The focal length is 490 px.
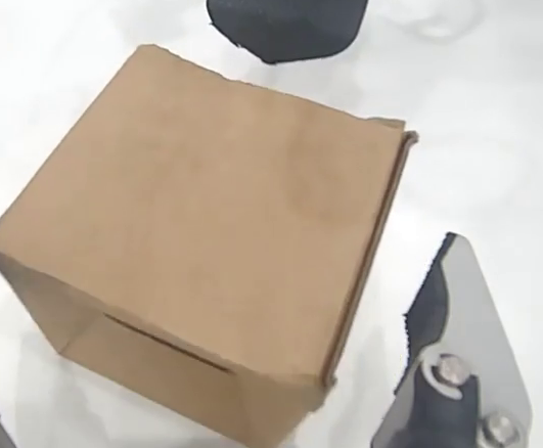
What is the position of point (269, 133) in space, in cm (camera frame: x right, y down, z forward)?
(-0.1, -2.4, 12.9)

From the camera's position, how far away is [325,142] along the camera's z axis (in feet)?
0.424

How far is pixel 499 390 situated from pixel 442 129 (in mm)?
187

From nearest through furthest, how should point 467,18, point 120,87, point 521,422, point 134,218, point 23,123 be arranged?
point 521,422, point 134,218, point 120,87, point 23,123, point 467,18

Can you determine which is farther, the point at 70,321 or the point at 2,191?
the point at 2,191

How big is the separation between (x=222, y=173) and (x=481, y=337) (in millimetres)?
65

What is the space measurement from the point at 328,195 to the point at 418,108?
6.39 inches

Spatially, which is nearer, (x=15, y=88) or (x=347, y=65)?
(x=15, y=88)

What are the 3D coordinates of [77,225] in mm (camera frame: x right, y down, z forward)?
(-43, 0, 105)

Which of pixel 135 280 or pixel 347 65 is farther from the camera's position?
pixel 347 65

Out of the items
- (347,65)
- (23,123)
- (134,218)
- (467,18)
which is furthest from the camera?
(467,18)

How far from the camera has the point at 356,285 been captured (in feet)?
0.365

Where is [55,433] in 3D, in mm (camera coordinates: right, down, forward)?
(-71, 70, 153)

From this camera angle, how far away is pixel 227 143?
125 mm

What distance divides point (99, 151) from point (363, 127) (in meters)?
0.069

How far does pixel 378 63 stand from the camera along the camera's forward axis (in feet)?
0.914

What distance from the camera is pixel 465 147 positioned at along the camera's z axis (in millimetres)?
251

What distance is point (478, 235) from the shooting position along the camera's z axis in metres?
0.222

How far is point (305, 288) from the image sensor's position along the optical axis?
10.7 centimetres

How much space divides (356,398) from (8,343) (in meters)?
0.126

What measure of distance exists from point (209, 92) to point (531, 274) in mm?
157

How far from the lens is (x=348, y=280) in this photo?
0.364 feet

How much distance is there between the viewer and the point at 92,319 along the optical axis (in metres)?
0.111
